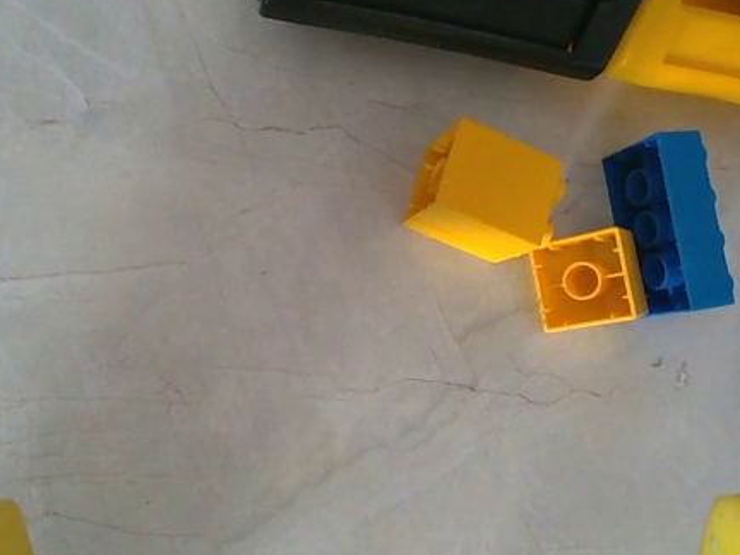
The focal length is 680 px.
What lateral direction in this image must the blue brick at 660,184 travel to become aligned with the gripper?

left

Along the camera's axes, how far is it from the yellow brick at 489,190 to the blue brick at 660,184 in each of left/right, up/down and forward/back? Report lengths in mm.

right by 67 / up by 6 / forward by 28

